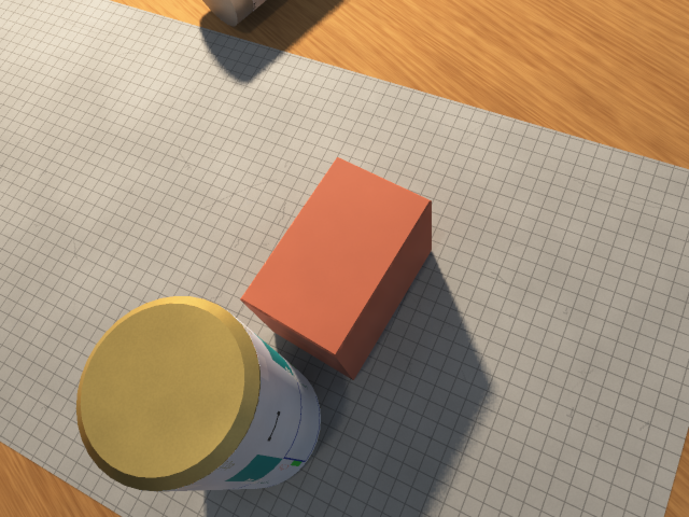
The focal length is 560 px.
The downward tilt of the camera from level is 67°.
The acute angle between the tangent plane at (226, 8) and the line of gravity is 0°.
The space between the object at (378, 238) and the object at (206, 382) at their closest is 1 centimeter.
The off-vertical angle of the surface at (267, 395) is 0°.
